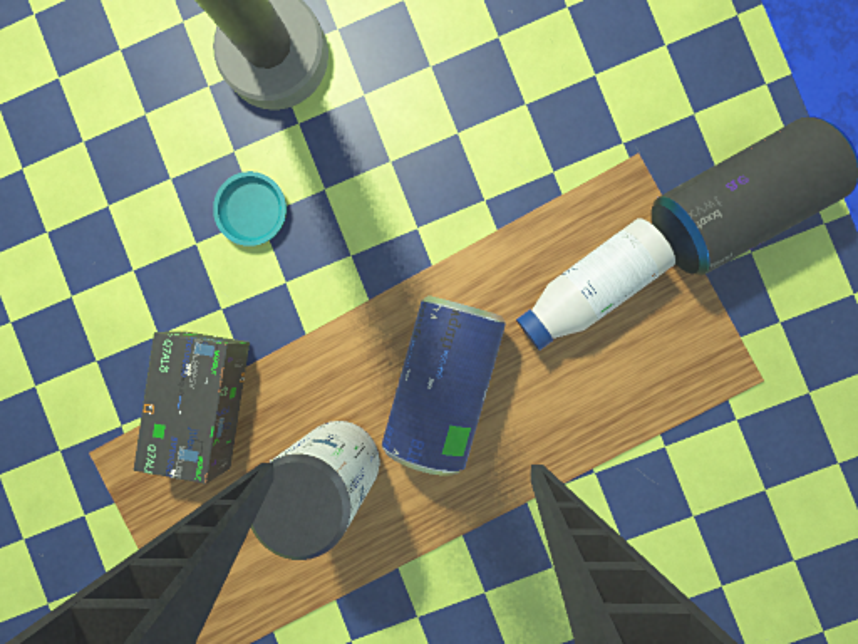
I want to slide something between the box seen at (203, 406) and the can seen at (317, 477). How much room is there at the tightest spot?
0.06 metres
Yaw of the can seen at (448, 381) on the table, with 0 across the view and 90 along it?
74 deg
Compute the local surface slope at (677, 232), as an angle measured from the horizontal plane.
89 deg
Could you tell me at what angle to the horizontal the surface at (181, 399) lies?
0 deg
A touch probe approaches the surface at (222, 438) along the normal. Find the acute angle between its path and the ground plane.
0 deg
